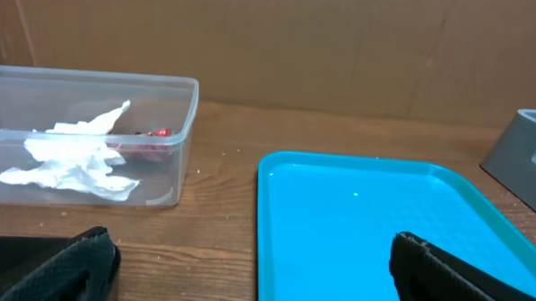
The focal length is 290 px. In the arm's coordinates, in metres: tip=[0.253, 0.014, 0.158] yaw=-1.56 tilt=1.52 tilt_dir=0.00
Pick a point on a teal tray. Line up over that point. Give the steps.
Teal tray: pixel (338, 201)
Going straight down, the gripper lands: below the image
Offset right in the image ~ 0.127 m
Offset up in the image ~ 0.221 m
Image right, in the arm's axes = (cos(yaw), sin(yaw)) = (cos(-1.56), sin(-1.56)) = (0.011, -1.000)
Image up, in the arm's axes = (-sin(yaw), cos(yaw)) = (1.000, 0.011)
Move = offset right * image right + offset up * image up = 0.127 * (0.011, -1.000) + 0.221 * (1.000, 0.011) = (0.222, -0.125) m
Goal = tip + move = (0.253, 0.014) + (0.222, -0.125) = (0.475, -0.111) m
Distance to move = sqrt(0.222**2 + (-0.125)**2) = 0.255 m
Already lined up (within 0.02 m)? 0.255 >= 0.02, so no
